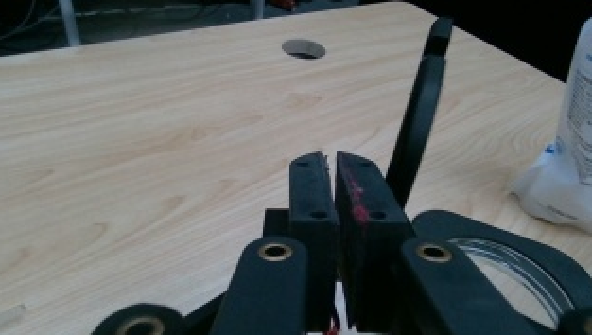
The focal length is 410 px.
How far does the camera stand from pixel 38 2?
1477 mm

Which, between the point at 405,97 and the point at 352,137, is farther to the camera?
the point at 405,97

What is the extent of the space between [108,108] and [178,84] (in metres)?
0.067

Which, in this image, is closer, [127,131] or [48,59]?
[127,131]

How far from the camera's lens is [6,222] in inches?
9.39

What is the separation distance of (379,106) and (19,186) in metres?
0.295

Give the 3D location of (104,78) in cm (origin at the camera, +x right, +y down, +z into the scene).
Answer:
(-17.1, -8.0, 36.3)

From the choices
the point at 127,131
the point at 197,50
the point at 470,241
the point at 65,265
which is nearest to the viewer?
the point at 470,241

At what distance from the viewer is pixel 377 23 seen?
54.1 centimetres

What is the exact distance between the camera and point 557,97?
1.484 feet

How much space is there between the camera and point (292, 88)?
39.3cm

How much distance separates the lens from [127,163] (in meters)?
0.288

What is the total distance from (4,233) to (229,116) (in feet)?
0.586

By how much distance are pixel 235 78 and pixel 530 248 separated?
0.297 meters

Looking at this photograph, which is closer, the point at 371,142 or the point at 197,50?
the point at 371,142

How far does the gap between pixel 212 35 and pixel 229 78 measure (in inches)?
3.66

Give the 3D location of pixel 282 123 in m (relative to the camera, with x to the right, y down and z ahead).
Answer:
(-0.011, -0.037, 0.348)

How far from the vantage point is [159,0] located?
1.619 m

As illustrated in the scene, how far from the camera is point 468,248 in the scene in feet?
0.554

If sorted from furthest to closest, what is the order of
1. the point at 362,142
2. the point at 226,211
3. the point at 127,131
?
the point at 362,142
the point at 127,131
the point at 226,211

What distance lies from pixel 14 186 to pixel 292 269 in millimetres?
265

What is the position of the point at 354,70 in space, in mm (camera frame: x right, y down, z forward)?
(62, -102, 436)

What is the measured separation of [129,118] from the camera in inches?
12.84
